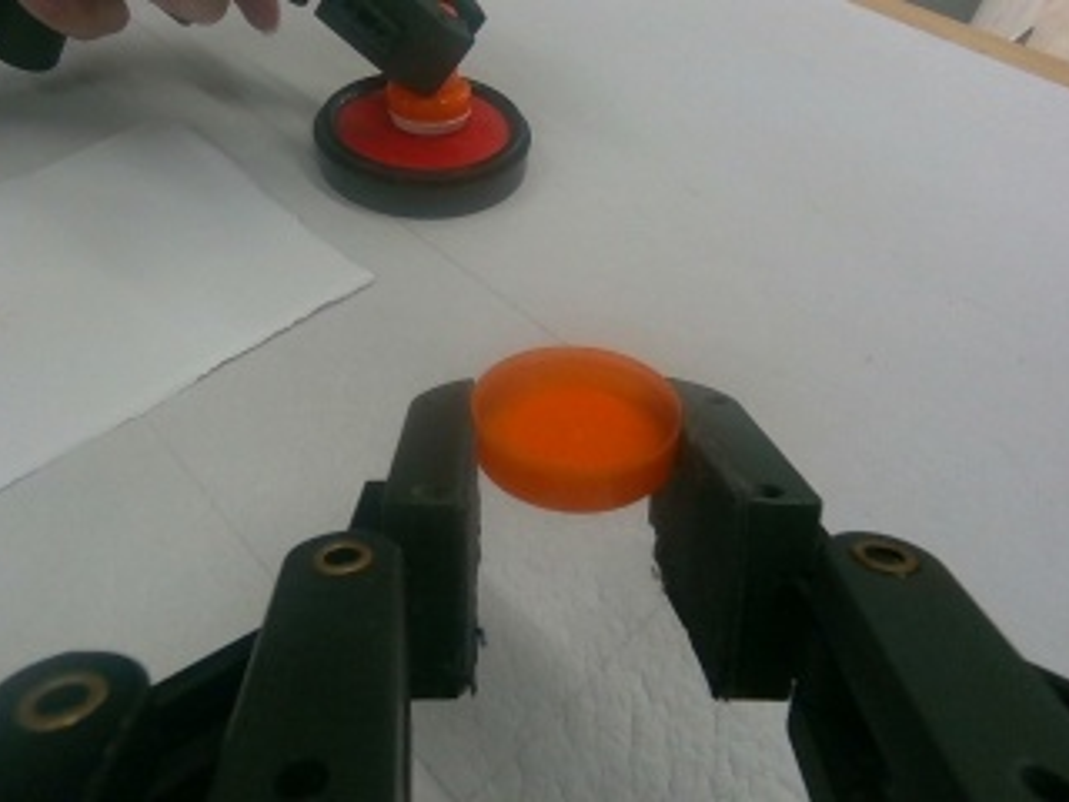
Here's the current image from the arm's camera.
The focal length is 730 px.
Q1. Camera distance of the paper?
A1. roughly 18.0 centimetres

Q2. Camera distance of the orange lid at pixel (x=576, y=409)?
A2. roughly 8.8 centimetres

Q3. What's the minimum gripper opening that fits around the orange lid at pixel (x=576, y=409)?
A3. roughly 2.3 centimetres

